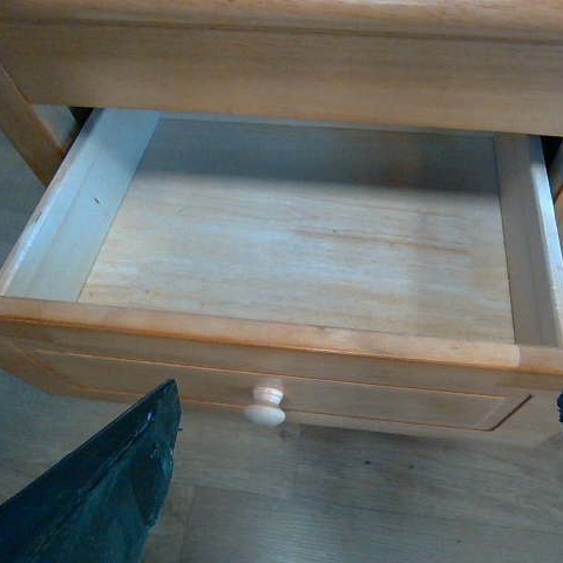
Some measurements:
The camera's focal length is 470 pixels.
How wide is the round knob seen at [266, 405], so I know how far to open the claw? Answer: 19 millimeters
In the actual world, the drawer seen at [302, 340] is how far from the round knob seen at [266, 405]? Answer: 69 millimeters
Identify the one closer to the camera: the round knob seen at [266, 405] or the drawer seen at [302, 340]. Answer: the drawer
